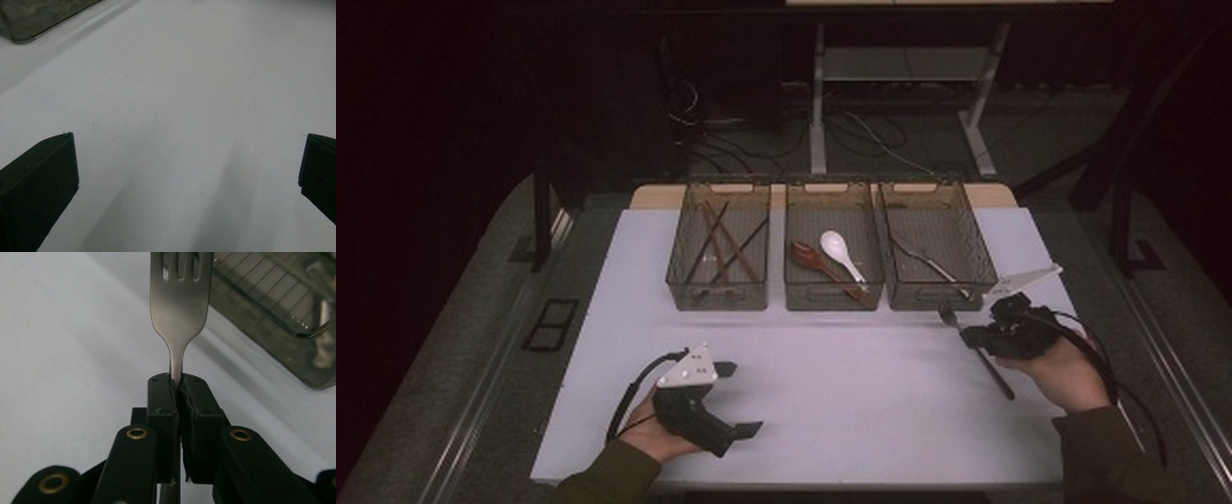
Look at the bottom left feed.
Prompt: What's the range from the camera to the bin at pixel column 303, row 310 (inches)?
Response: I'd estimate 7.2 in.

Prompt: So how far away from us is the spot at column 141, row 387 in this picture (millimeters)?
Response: Somewhere near 159 mm.

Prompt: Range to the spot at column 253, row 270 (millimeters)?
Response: About 190 mm.

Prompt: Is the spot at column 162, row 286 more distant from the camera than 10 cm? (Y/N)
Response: N

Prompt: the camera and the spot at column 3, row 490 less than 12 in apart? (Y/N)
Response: Y

